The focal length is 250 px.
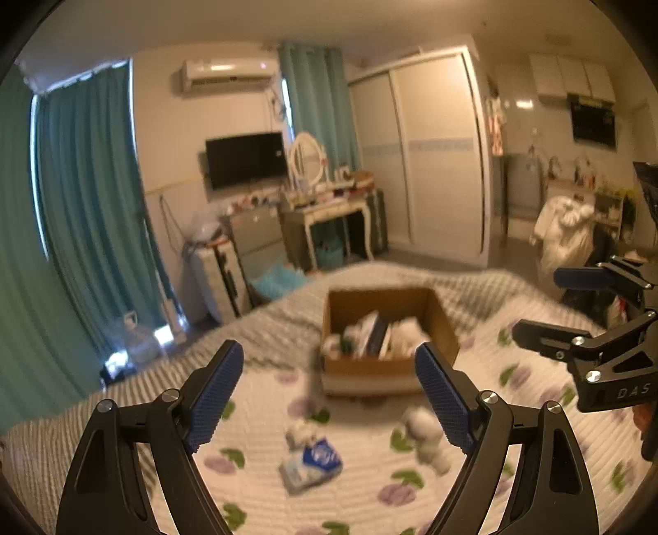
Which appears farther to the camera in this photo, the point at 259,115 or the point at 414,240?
the point at 414,240

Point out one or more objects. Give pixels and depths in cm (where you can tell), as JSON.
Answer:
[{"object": "white bag", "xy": [566, 235]}, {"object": "white soft toy", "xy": [428, 436], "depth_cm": 29.7}, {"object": "dressing table", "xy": [329, 210], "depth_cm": 211.2}, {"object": "floral quilt", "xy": [362, 486], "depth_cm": 24.8}, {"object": "brown cardboard box", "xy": [391, 366], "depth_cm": 33.1}, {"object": "wall television", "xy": [245, 159], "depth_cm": 188.2}]

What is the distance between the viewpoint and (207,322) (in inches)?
75.67

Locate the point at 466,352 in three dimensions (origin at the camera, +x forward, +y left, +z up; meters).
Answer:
(0.441, -0.286, -0.153)

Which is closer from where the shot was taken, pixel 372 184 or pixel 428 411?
pixel 428 411

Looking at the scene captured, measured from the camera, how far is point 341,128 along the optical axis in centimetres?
242.3

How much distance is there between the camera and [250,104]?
5.984ft

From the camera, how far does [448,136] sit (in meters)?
1.813

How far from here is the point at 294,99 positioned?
2.014m

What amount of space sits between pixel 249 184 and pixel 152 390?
1946 mm

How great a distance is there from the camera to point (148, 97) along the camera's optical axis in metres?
1.253

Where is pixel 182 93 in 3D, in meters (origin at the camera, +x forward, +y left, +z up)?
(1.420, 1.171, 1.501)

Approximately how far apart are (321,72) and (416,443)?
9.906ft

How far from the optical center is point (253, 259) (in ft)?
5.969

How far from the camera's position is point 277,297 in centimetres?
156.2

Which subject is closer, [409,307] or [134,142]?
[409,307]

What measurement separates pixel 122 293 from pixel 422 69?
3.229 metres

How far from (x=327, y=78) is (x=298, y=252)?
193.8 centimetres
